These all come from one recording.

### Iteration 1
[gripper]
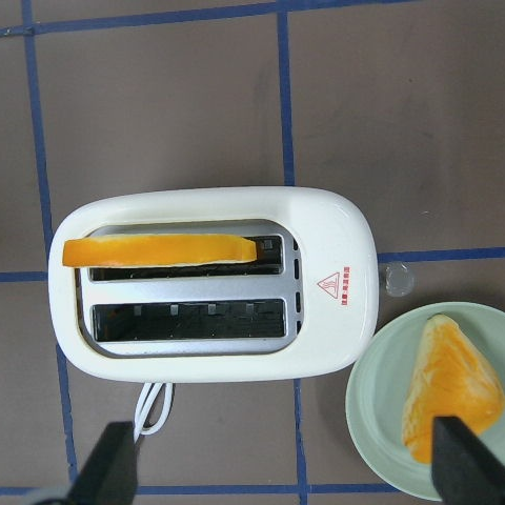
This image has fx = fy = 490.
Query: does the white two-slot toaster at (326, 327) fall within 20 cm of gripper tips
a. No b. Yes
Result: b.
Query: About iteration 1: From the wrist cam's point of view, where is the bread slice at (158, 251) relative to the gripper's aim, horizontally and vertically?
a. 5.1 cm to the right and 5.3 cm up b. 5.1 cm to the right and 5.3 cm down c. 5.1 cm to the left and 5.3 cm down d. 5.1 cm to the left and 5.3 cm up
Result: d.
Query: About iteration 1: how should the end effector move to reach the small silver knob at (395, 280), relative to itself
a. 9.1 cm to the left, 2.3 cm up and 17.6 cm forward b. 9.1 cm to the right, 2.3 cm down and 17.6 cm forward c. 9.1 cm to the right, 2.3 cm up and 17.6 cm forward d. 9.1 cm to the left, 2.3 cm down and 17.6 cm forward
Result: c.

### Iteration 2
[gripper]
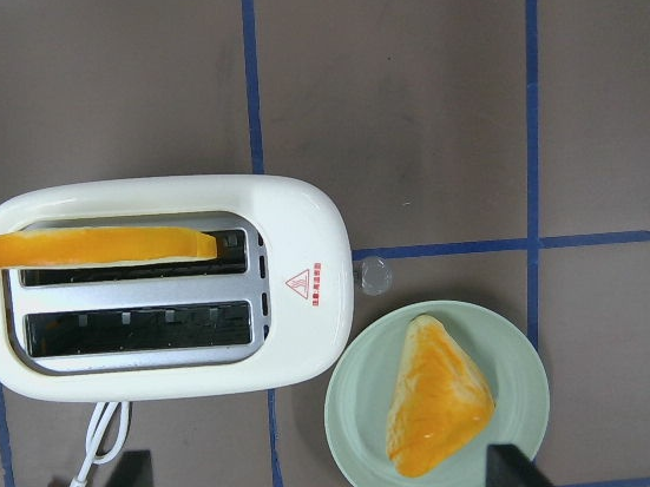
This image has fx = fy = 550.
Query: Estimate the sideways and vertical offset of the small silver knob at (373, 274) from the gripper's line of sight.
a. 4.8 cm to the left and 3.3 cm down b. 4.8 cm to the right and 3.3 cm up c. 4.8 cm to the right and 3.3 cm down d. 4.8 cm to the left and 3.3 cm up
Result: b.
